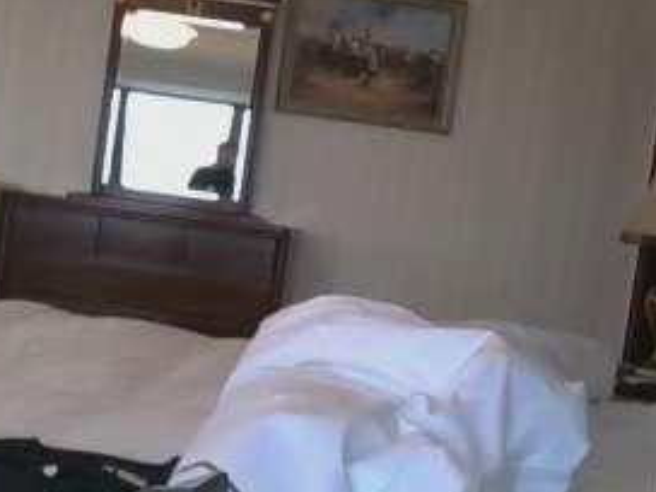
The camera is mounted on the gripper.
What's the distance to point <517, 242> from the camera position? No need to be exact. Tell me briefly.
Depth: 4.2 metres.
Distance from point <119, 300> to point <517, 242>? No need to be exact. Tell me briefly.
It comes to 1.7 metres.
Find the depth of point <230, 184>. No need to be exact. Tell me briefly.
4.2 metres from the camera.
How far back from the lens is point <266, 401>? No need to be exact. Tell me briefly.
0.8 metres or so.
